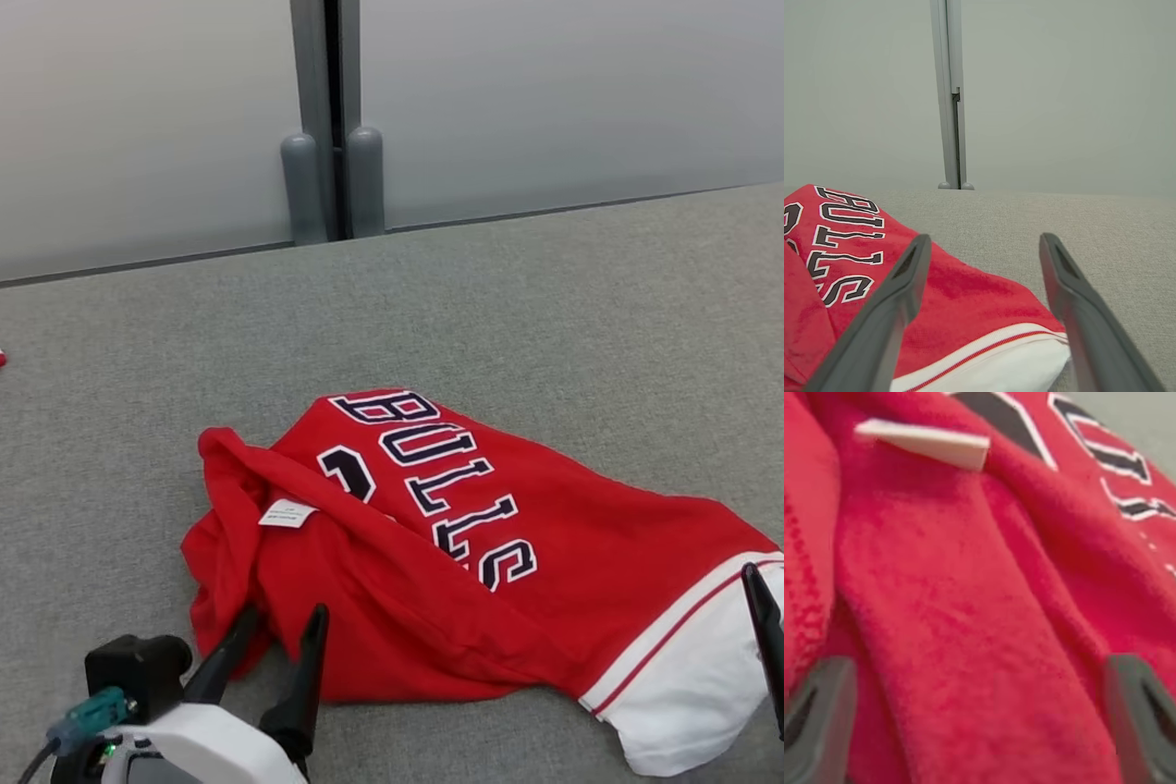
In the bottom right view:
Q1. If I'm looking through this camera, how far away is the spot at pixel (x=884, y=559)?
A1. Approximately 0.127 metres.

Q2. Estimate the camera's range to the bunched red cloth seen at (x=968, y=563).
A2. 0.132 metres.

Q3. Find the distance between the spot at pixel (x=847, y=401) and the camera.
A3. I'd estimate 0.149 metres.

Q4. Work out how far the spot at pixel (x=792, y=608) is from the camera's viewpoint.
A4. It's 0.108 metres away.

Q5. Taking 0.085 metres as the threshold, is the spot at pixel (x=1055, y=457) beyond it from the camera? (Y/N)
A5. Y

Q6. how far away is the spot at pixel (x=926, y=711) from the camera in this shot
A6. Somewhere near 0.119 metres.

